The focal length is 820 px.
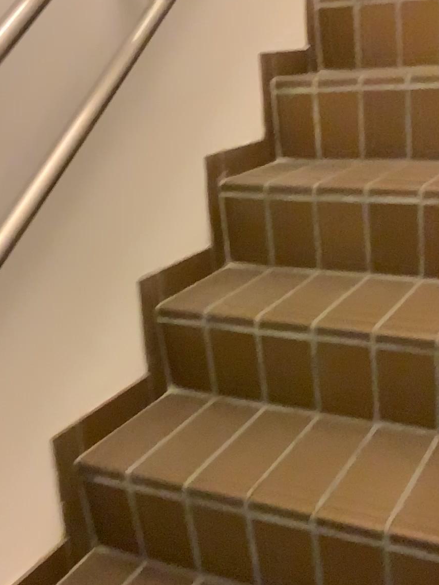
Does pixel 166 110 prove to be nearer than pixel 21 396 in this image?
No

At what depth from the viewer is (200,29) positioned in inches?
63.9

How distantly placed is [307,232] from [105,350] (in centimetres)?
50

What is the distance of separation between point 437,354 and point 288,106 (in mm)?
821

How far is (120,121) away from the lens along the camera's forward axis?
1.40 meters

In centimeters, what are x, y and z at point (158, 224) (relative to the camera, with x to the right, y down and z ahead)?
(-11, -13, 154)

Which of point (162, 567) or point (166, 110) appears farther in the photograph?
point (166, 110)

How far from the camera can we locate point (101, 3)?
1328mm

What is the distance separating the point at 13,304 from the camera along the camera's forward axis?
3.95ft

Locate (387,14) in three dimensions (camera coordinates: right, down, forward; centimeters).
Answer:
(43, -71, 208)

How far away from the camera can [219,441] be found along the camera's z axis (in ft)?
4.54

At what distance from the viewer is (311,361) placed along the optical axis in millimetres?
1421

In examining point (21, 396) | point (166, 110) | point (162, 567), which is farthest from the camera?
point (166, 110)

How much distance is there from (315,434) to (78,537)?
1.44 feet

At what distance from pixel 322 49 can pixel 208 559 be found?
1342 millimetres

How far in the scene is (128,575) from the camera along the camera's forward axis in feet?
4.34

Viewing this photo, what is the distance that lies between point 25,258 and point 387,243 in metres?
0.72

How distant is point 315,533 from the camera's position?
1159mm

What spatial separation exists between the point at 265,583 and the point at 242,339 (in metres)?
0.43

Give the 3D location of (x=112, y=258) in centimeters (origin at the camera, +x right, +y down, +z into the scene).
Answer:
(-18, -6, 142)

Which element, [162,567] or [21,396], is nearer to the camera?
[21,396]

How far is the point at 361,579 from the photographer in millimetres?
1157

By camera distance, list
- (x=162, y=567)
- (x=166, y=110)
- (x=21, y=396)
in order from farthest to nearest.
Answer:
(x=166, y=110)
(x=162, y=567)
(x=21, y=396)
